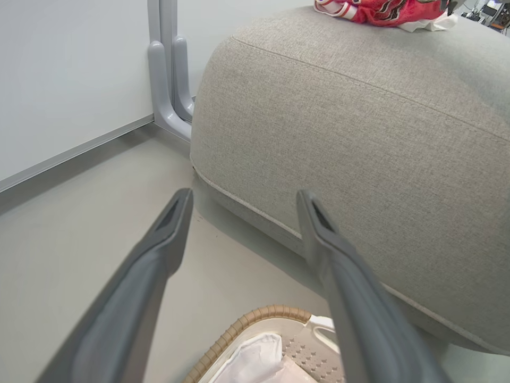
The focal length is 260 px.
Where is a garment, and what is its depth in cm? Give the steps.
Location: (413, 15)
Edges: (331, 15), (446, 15)
Size in the image = 446 - 331 = 115 px
Real size ≈ 15.5 cm
Distance from the camera = focal length · real size / size in the image = 260 · 15.5 / 115 = 35.0 cm
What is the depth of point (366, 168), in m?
0.262
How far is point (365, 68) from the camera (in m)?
0.263
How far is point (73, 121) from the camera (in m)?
0.451
